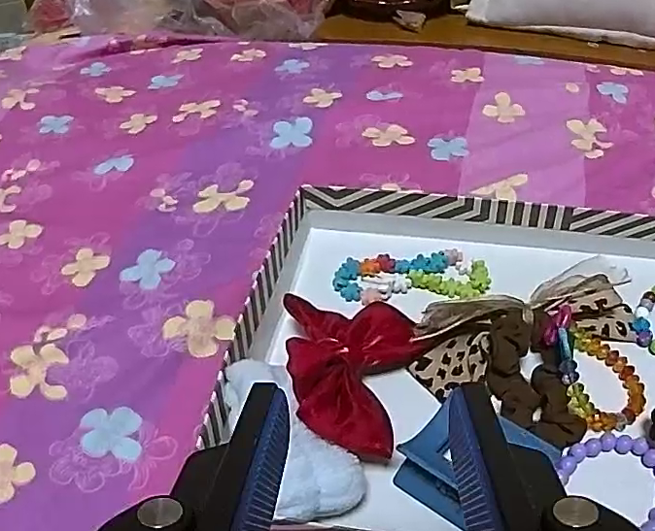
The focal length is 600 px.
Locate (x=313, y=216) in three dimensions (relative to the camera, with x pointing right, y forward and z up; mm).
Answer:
(-10, 411, 33)

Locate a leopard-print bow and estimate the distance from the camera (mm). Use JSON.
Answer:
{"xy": [459, 352], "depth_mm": 327}

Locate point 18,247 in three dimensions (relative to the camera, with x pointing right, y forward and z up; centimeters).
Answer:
(-24.9, 43.6, 1.3)

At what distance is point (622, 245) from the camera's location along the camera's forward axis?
0.371 metres

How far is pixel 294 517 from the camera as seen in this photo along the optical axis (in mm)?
238

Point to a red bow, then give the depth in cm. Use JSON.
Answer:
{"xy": [352, 362], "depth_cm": 30.1}

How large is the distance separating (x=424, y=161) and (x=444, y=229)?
10.8 centimetres

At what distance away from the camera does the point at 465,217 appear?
38.6 cm

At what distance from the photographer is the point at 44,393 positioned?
0.330 m

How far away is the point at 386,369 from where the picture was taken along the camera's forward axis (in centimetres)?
32.8

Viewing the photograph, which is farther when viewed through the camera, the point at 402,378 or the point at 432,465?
the point at 402,378

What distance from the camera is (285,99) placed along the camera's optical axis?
0.582 metres

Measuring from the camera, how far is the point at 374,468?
28.3cm

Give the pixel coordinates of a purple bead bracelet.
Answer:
(604,448)

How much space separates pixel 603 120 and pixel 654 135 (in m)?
0.055

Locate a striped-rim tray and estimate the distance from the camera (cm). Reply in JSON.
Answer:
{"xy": [527, 215], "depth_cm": 37.5}

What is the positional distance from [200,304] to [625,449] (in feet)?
0.847

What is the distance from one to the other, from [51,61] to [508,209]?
0.610 metres

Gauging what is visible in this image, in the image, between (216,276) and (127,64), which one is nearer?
(216,276)

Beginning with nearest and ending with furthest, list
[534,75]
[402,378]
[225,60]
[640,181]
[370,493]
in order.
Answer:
1. [370,493]
2. [402,378]
3. [640,181]
4. [534,75]
5. [225,60]

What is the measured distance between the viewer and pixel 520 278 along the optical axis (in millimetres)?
370
